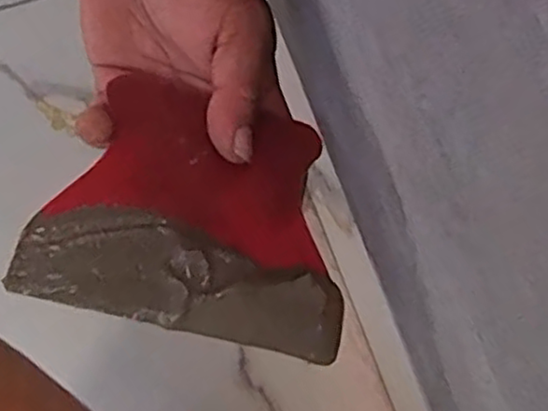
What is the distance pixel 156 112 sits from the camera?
30.0cm

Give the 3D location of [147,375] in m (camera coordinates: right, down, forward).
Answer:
(-0.077, 0.105, 0.424)

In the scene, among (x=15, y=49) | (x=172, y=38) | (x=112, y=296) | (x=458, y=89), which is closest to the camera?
(x=458, y=89)

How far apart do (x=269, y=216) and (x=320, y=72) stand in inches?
2.87

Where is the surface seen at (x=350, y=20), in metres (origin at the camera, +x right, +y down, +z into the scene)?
(0.028, -0.067, 0.250)

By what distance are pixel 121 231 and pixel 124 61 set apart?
0.297 ft

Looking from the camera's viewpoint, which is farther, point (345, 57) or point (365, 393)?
point (365, 393)

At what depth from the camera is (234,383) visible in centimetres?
41.7

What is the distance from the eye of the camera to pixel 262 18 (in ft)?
0.971

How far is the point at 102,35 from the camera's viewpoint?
31.7cm

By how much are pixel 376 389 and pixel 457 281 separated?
20.8 cm

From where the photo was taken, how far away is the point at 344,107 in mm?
293

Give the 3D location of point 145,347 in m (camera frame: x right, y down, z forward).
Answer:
(-0.080, 0.088, 0.428)

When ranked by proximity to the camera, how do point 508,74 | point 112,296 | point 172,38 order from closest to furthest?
1. point 508,74
2. point 112,296
3. point 172,38

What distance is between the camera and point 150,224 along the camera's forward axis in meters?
0.274

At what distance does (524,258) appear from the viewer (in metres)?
0.173

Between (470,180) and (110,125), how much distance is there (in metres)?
0.161

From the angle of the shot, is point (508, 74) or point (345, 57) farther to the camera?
point (345, 57)

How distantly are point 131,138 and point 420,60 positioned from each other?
13.9 centimetres

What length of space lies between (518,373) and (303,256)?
0.110 metres

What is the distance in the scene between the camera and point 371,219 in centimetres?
31.2

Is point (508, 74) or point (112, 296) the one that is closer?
point (508, 74)

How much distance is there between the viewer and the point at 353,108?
0.281m
